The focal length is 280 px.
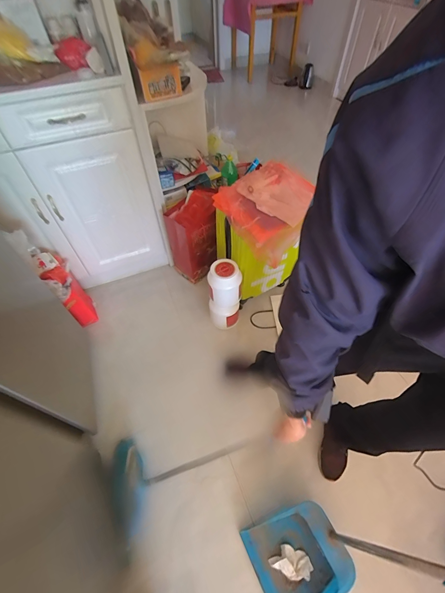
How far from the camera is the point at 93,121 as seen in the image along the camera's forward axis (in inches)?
37.07

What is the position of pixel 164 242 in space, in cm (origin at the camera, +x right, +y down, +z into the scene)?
(-29.6, -27.7, 141.7)

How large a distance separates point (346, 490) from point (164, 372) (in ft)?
2.732

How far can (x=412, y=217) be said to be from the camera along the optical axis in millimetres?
183

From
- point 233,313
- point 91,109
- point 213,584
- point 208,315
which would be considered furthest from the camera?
point 208,315

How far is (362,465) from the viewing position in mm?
1071

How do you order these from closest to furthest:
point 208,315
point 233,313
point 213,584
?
point 213,584 < point 233,313 < point 208,315

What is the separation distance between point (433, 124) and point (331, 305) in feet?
0.624

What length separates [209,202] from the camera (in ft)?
4.126

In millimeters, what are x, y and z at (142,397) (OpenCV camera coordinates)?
(-329, 417, 1155)

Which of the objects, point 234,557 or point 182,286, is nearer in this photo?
point 234,557

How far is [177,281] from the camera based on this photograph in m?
1.491

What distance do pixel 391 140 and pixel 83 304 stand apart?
1321 millimetres

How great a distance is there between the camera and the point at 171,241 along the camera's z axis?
53.92 inches

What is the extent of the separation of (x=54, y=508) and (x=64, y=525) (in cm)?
5.9

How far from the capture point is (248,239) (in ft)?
3.015

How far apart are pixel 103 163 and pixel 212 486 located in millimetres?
1215

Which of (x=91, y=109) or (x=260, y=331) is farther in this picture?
(x=260, y=331)

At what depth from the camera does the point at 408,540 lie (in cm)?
88.4

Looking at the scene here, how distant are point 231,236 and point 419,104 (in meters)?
0.896

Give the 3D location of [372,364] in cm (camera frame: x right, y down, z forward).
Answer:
(33.4, 15.2, 62.1)

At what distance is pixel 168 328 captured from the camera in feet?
4.375

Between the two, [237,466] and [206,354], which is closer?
[237,466]
